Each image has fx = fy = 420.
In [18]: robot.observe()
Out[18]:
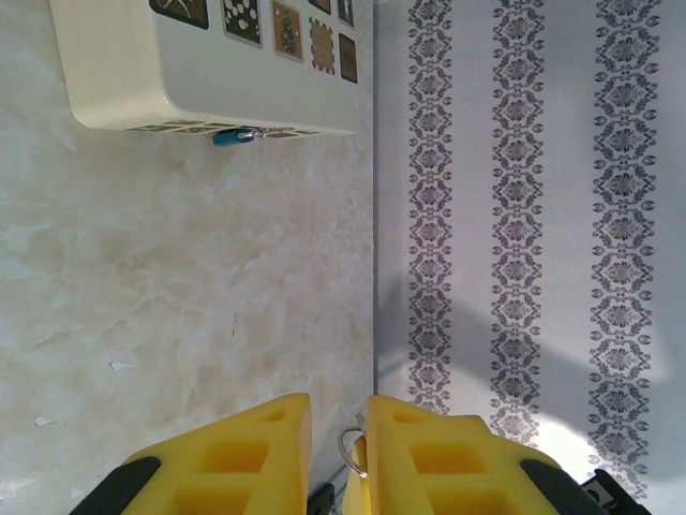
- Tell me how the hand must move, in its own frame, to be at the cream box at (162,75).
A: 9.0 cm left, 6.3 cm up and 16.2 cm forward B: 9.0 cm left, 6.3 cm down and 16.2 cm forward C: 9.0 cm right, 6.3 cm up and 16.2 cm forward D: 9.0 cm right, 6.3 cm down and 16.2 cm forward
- A
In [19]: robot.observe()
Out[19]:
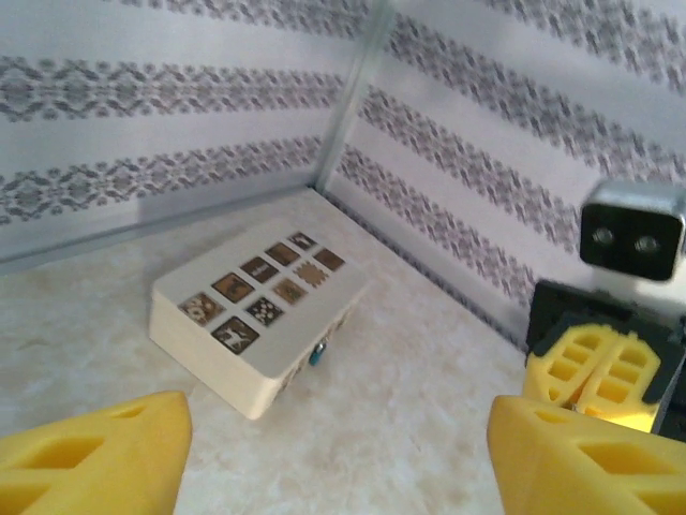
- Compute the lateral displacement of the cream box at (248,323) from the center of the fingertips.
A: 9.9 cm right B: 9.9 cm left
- B
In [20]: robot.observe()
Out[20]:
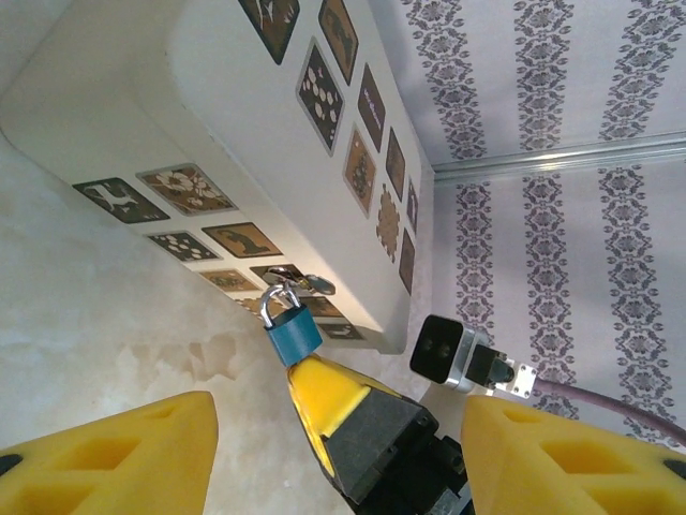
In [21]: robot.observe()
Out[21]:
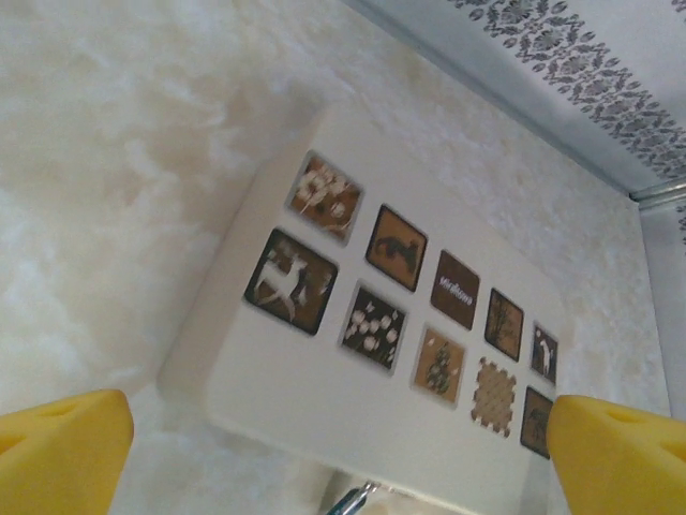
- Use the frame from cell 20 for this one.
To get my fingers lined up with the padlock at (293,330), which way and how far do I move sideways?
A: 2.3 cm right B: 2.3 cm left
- B
